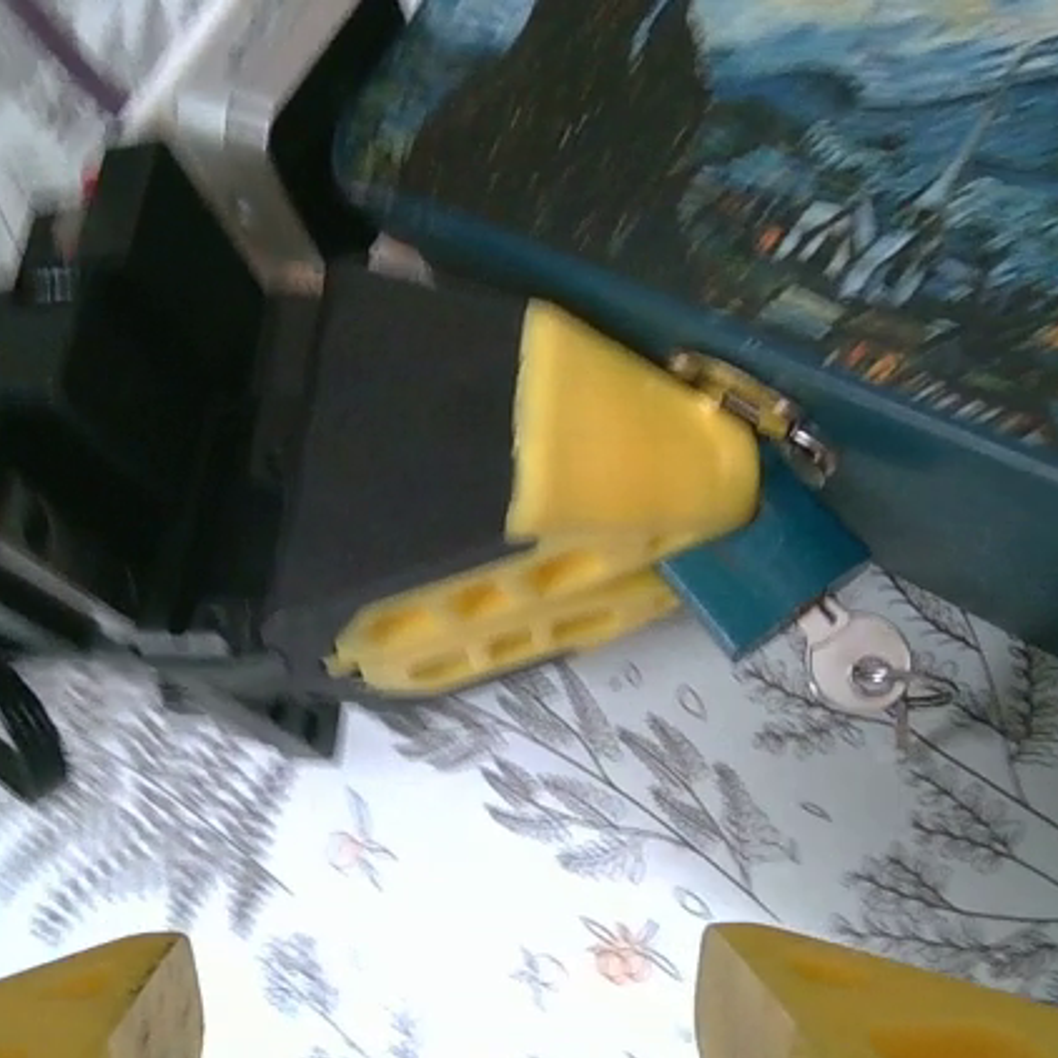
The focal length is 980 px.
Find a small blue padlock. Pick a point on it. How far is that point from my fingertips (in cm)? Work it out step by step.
Where the fingertips would meet: at (448, 973), depth ≈ 9.3 cm
Small blue padlock: at (775, 575), depth ≈ 13.7 cm
Forward = object depth − fingertip depth = 13.7 − 9.3 = 4.4 cm
Right of the fingertips ≈ 4.6 cm
Down from the fingertips ≈ -3.9 cm
Total distance = √(forward² + right² + down²) = √(4.4² + 4.6² + (-3.9)²) = 7.5 cm
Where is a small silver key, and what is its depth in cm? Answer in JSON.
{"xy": [861, 670], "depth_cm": 17.4}
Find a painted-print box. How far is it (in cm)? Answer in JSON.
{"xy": [933, 229], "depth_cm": 11.4}
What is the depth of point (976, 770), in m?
0.161
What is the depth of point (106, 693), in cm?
26.2
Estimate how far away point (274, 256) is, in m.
0.186
